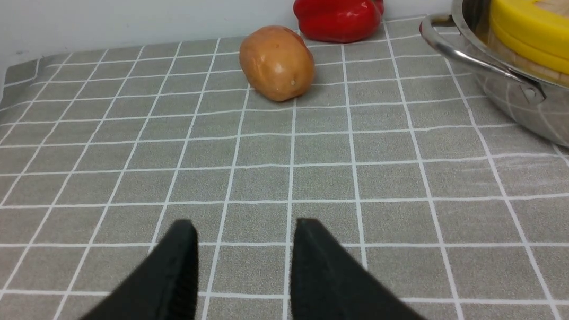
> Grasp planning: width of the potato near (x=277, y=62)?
The potato near (x=277, y=62) has a width of 6.0 centimeters.
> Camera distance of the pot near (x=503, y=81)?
The pot near (x=503, y=81) has a depth from the camera of 32.8 centimeters.
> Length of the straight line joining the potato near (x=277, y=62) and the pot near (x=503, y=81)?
The distance of the potato near (x=277, y=62) from the pot near (x=503, y=81) is about 17.0 centimeters.
